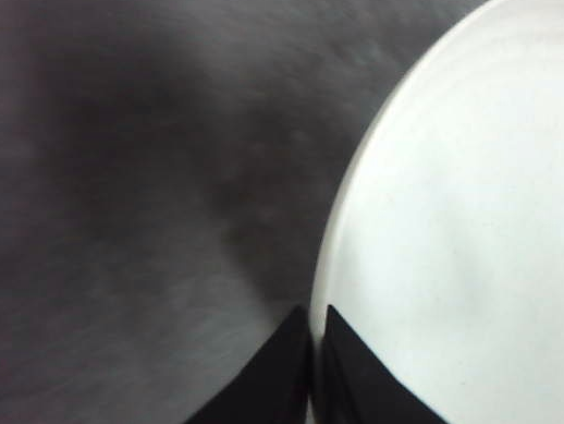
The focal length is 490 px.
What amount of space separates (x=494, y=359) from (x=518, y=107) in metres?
0.076

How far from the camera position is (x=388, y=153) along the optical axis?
116mm

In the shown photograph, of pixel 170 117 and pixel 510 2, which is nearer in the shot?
pixel 510 2

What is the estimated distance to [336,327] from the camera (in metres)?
0.108

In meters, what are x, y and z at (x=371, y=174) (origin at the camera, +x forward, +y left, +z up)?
(0.113, -0.021, 0.009)

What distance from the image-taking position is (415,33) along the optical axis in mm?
289

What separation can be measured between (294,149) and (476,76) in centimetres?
13.6

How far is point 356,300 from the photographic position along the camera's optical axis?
0.118 m

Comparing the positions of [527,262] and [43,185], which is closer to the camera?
[527,262]

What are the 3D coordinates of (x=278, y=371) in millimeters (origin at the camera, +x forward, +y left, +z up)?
(91, 1, -29)

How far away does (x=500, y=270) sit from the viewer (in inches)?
5.68

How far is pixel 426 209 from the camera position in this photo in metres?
0.128

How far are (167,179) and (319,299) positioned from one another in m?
0.152

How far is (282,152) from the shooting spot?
0.836 ft

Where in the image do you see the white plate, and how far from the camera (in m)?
(493, 234), 0.142 m

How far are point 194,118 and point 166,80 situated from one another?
0.077 feet

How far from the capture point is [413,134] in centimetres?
12.0

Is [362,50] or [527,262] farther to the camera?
[362,50]
